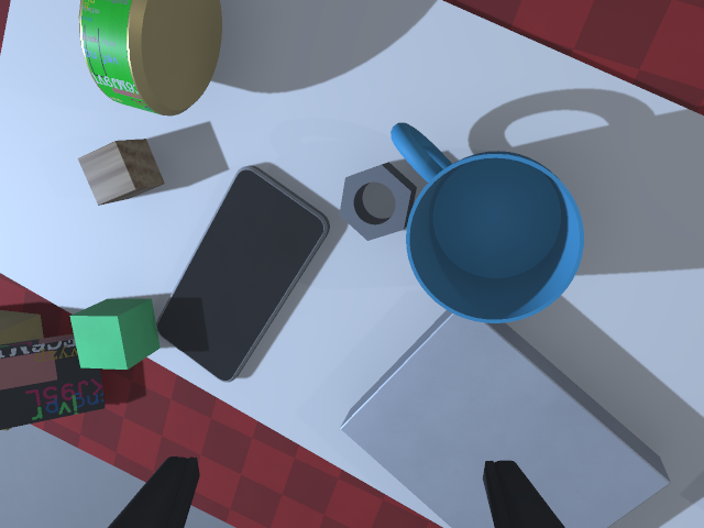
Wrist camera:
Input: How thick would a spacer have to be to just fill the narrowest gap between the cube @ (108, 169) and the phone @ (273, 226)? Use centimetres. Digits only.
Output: 4.2
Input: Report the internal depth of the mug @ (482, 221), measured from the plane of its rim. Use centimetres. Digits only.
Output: 6.3
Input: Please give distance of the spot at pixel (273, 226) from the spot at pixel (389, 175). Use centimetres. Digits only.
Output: 8.5
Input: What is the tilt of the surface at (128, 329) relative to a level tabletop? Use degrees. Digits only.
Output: 90
